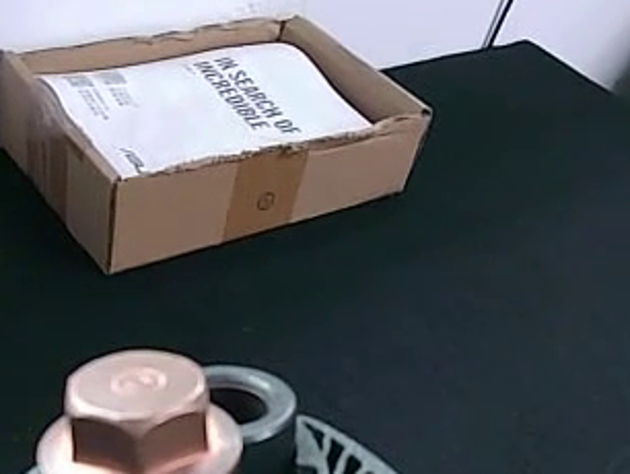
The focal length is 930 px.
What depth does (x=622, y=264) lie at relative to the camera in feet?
1.897

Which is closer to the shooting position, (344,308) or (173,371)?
(173,371)

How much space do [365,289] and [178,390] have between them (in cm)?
37.8

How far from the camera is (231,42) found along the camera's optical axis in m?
0.585

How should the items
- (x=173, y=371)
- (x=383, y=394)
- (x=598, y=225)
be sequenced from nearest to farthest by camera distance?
(x=173, y=371) → (x=383, y=394) → (x=598, y=225)

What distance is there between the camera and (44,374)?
0.389 metres

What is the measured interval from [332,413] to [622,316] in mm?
207

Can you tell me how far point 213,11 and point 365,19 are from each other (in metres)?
0.133

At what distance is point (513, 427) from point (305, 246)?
14.8 cm

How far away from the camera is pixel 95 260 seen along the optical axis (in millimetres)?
457

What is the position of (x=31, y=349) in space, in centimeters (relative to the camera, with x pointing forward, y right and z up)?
(39.7, -12.2, -4.8)

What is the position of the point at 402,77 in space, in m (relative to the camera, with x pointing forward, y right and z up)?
(0.710, 0.065, 0.119)

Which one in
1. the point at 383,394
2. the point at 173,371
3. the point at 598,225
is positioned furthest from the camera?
the point at 598,225

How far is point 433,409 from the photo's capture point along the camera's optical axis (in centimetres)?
42.5

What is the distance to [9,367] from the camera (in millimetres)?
387

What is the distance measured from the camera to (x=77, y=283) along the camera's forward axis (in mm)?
439

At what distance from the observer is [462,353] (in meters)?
0.462

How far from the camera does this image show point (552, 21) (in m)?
0.818

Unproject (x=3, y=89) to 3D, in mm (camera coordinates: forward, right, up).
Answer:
(489, -162, 76)

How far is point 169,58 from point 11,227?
0.491 feet

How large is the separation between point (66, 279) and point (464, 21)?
422 millimetres

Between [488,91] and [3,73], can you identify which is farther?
[488,91]

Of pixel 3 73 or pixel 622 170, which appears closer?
pixel 3 73
